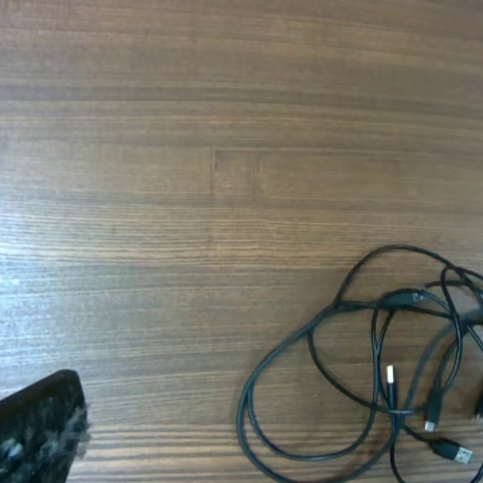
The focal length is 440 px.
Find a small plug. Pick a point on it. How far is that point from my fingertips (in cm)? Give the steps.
Where the fingertips would meet: at (294, 396), depth ~ 9.5 cm
Small plug: at (448, 448), depth ~ 34.7 cm
Ahead = object depth - fingertip depth = 34.7 - 9.5 = 25.2 cm
Right of the fingertips ~ 12.1 cm
Down from the fingertips ~ 13.2 cm
Total distance = sqrt(ahead**2 + right**2 + down**2) = sqrt(25.2**2 + 12.1**2 + 13.2**2) = 30.9 cm
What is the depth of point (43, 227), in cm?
33.6
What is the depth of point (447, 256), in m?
0.396
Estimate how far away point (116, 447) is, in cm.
31.0
